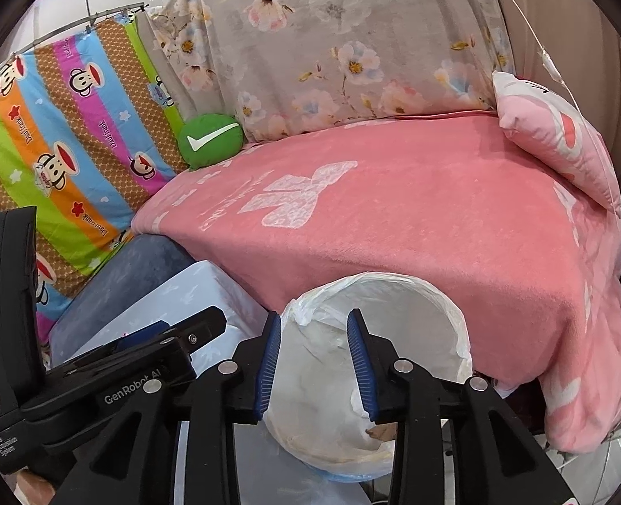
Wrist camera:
nearer of pixel (423, 201) and pixel (448, 161): pixel (423, 201)
nearer of pixel (176, 291) and pixel (173, 259): pixel (176, 291)
nearer of pixel (197, 105) and pixel (443, 111): pixel (443, 111)
